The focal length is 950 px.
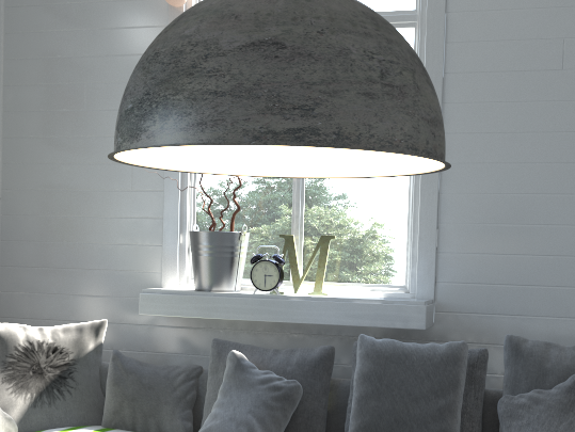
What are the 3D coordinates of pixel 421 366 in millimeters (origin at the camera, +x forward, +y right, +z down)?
(4151, 594, 664)

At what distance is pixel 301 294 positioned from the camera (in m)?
4.78

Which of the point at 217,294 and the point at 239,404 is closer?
the point at 239,404

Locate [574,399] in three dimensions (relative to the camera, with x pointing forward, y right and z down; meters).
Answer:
(3.94, 1.20, 0.77)

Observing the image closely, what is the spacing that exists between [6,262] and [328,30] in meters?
4.33

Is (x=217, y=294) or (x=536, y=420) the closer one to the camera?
(x=536, y=420)

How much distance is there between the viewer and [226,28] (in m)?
1.48

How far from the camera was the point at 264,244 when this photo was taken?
5.08 metres

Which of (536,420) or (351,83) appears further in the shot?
(536,420)

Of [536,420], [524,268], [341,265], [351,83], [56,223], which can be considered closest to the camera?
[351,83]

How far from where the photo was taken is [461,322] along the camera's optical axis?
4701mm

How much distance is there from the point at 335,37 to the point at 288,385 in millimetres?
3017

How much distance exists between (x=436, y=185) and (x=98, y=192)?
6.14 ft

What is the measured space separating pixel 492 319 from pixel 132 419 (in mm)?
1837

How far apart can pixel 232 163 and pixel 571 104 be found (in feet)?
10.0

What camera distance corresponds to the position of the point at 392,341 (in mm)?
4264

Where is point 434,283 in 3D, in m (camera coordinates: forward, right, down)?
(4.74, 0.74, 0.34)

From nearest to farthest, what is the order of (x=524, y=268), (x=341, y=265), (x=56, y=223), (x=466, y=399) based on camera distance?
(x=466, y=399) < (x=524, y=268) < (x=341, y=265) < (x=56, y=223)

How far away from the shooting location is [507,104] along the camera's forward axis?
4.69 m

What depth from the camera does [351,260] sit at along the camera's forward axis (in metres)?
4.94

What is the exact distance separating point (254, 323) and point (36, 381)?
116 centimetres

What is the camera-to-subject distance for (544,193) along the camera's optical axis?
15.2ft

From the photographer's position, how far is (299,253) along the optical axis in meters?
5.00
